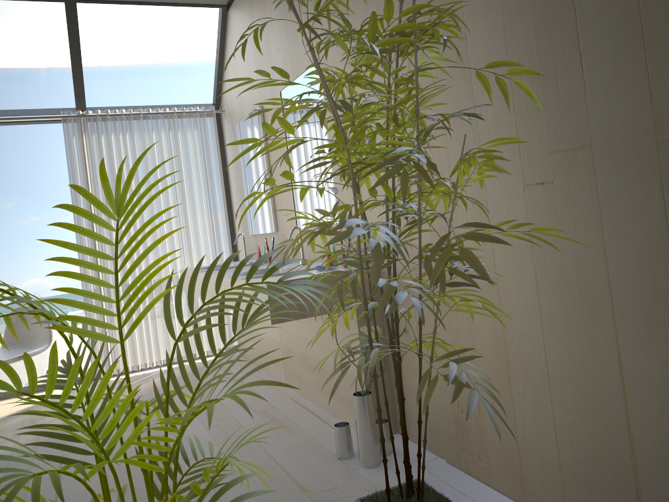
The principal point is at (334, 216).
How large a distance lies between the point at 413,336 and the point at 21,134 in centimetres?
1377

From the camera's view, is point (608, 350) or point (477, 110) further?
point (477, 110)

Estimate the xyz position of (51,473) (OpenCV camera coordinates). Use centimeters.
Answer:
(-45, 41, 92)

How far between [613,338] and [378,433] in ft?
4.02

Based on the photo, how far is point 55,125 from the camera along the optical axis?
13.9 metres

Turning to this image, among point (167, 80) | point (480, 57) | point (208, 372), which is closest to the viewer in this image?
point (208, 372)

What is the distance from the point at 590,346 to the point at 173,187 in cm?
380

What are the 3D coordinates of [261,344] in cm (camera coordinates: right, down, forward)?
(-53, 92, 414)

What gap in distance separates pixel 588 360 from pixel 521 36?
93cm

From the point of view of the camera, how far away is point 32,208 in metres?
13.6

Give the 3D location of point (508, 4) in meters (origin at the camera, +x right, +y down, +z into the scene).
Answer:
(0.51, -0.63, 1.71)

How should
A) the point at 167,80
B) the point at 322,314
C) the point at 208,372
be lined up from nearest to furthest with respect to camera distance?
the point at 208,372 < the point at 322,314 < the point at 167,80

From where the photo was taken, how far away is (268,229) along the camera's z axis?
4043mm

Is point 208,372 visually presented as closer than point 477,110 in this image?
Yes

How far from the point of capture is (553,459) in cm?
174

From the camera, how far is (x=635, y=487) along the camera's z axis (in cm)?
148

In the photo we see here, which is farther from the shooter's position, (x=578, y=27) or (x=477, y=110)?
(x=477, y=110)

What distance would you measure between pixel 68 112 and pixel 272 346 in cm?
241

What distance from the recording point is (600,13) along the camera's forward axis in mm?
1424

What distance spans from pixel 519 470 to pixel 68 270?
13.8 metres

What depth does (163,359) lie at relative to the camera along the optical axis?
4.67 m

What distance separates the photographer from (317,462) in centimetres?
244

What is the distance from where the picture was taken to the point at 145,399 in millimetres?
3791
